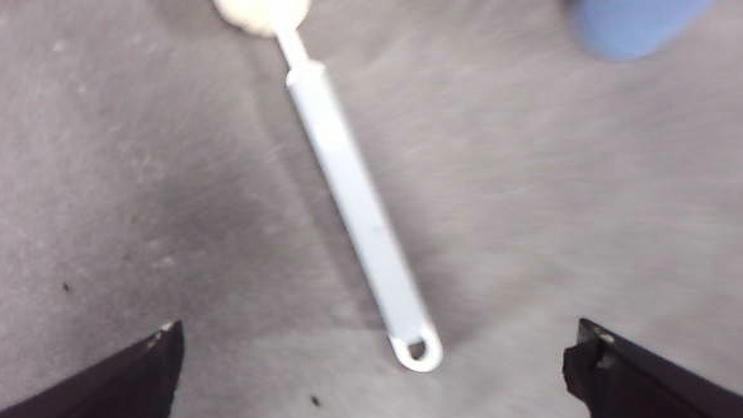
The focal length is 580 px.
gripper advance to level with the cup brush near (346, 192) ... 16.1 centimeters
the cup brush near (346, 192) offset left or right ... Left by 1.7 centimeters
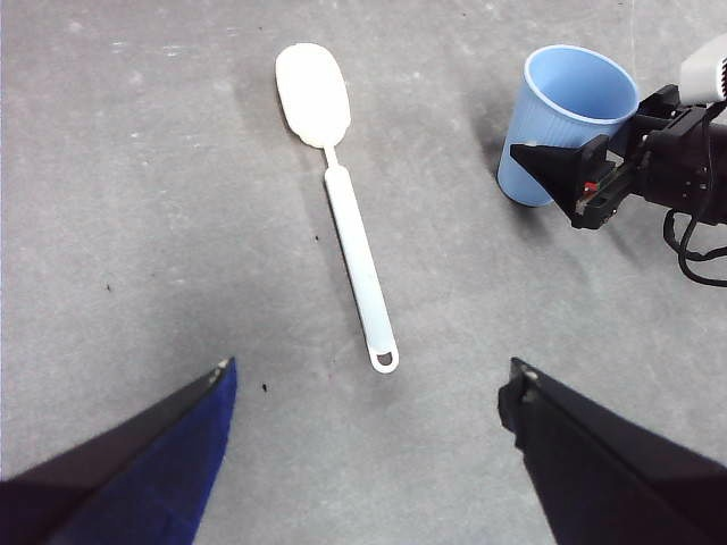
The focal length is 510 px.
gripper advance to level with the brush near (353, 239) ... 25.1 centimeters
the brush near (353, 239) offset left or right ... Left by 1.4 centimeters
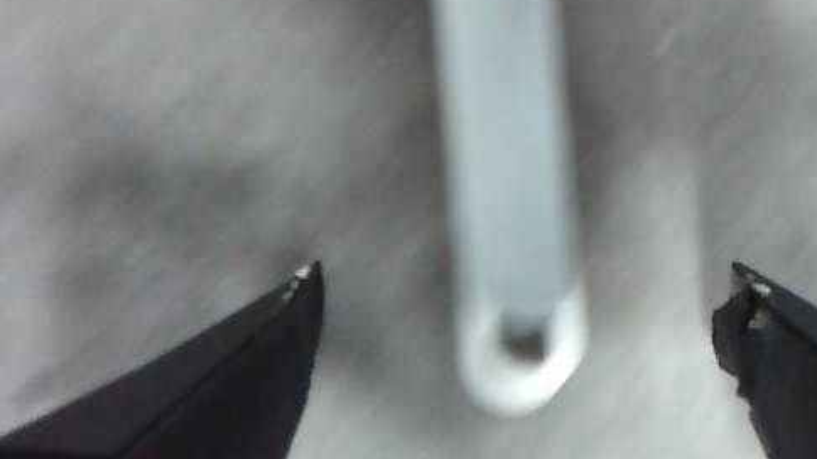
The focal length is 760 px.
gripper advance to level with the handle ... 2.4 centimeters
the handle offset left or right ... Left by 0.6 centimeters
